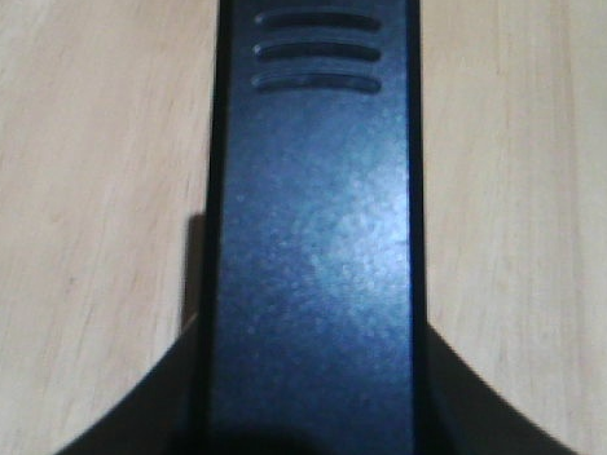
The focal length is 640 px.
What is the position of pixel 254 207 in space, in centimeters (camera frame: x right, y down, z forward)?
(-0.7, -0.3, 8.6)

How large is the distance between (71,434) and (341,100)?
0.12 m

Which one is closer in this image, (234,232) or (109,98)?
(234,232)

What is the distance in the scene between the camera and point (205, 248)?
0.289 feet

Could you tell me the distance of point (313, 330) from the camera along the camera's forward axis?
0.08 metres

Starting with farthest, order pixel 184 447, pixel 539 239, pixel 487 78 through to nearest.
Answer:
pixel 487 78 → pixel 539 239 → pixel 184 447

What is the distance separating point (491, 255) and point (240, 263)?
0.12 m

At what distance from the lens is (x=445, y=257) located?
0.18 m

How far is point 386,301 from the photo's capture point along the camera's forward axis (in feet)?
0.28

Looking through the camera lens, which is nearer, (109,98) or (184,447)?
(184,447)

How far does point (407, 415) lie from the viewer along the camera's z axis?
0.08 m

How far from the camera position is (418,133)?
0.299 ft

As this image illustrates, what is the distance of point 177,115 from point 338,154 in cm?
12.6

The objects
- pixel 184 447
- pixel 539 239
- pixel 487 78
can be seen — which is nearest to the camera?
pixel 184 447

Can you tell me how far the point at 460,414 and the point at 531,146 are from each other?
0.14 m

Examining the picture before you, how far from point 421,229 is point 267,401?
31mm

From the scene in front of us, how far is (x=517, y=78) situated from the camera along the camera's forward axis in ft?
0.70

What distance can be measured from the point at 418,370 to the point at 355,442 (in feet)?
0.04

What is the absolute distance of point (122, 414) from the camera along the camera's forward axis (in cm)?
8.2

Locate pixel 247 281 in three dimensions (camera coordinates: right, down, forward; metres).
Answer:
(-0.007, 0.007, 0.084)

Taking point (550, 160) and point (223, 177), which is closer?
point (223, 177)

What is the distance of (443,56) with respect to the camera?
0.710 feet

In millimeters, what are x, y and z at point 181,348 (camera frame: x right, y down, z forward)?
(-19, 19, 101)
